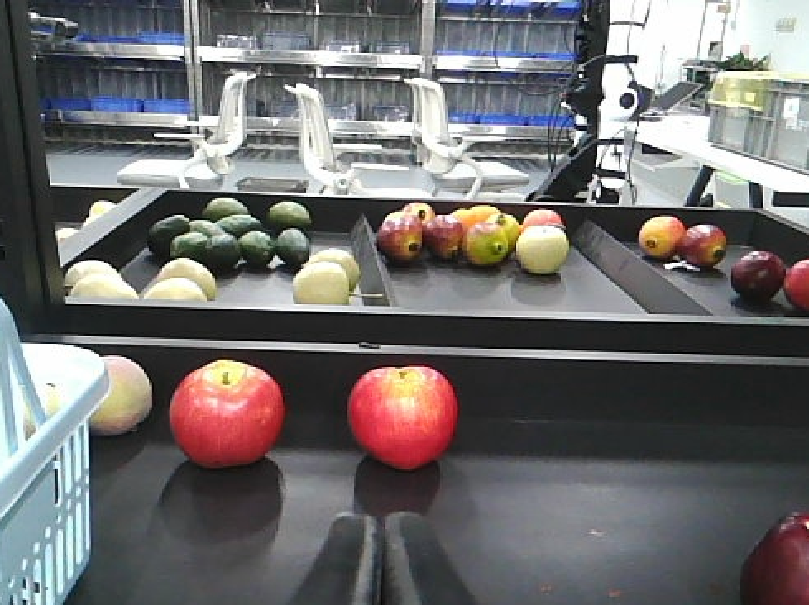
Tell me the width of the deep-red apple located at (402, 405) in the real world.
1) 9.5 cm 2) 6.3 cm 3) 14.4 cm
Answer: 1) 9.5 cm
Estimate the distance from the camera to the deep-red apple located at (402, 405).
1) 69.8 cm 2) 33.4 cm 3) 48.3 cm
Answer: 1) 69.8 cm
